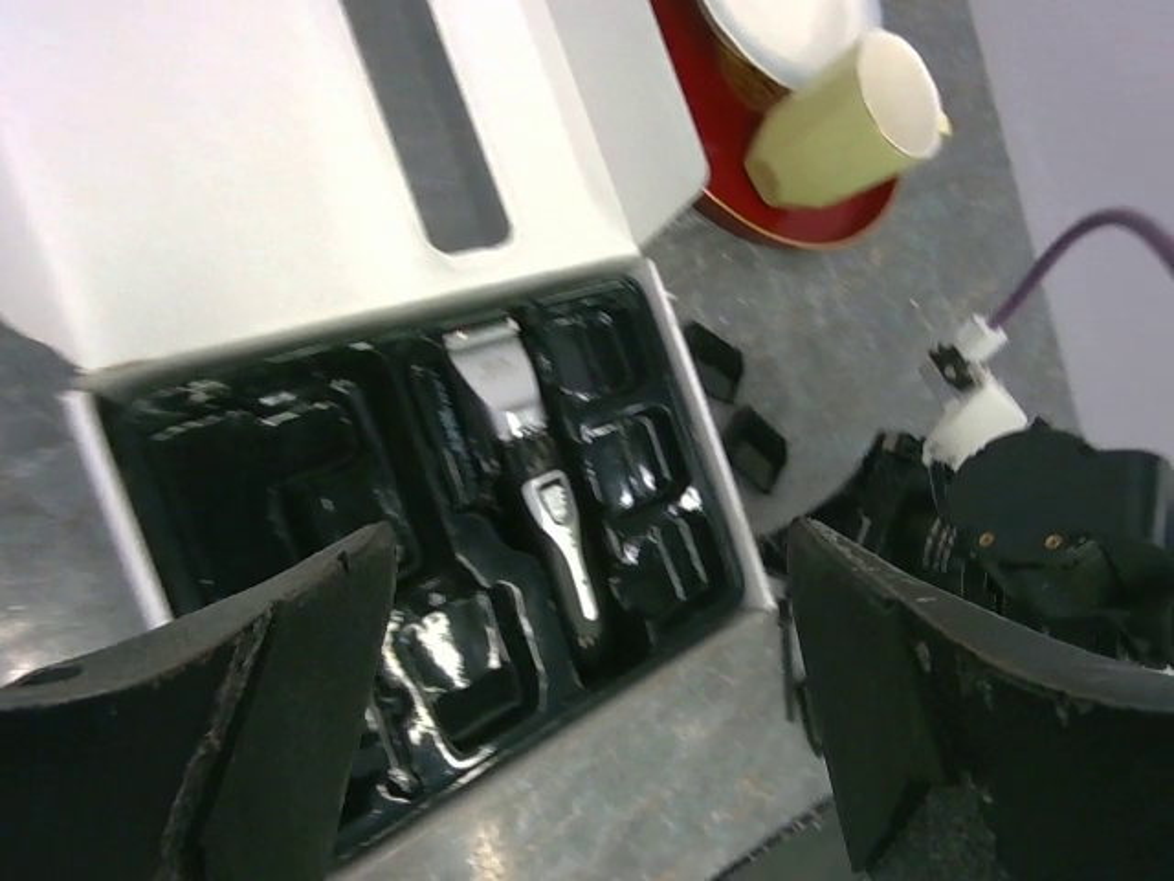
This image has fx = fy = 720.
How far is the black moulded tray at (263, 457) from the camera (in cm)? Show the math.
Physical span ≈ 19.4 cm
Opposite edges: (365, 335), (515, 751)
Span in pixels = sqrt((515 - 365)^2 + (751 - 335)^2) = 442 px
Depth = focal length * physical span / span in pixels = 720 * 19.4 / 442 = 31.6 cm
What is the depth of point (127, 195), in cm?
26.3
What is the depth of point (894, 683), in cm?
9.4
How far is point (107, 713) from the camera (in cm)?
6.1
